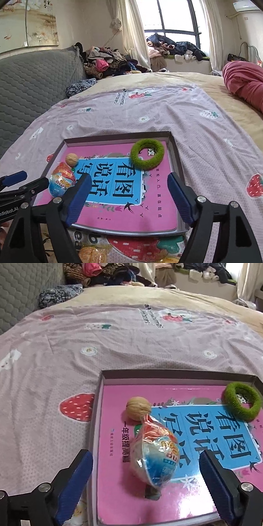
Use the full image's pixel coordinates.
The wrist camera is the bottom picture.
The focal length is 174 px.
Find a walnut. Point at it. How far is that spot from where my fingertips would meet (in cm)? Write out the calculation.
Where the fingertips would meet: pixel (147, 451), depth ≈ 13.1 cm
Walnut: pixel (138, 408), depth ≈ 22.5 cm
Forward = object depth − fingertip depth = 22.5 − 13.1 = 9.4 cm
Right of the fingertips ≈ -1.1 cm
Down from the fingertips ≈ -3.2 cm
Straight-line distance = √(forward² + right² + down²) = √(9.4² + (-1.1)² + (-3.2)²) = 10.0 cm
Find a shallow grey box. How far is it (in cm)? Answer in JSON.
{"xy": [96, 427], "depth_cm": 20.8}
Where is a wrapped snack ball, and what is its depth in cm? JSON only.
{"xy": [154, 456], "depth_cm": 15.8}
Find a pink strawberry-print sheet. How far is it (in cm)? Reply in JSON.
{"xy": [66, 359], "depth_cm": 32.2}
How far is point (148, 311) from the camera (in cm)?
58.0
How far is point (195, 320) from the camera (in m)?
0.574
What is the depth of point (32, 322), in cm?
46.3
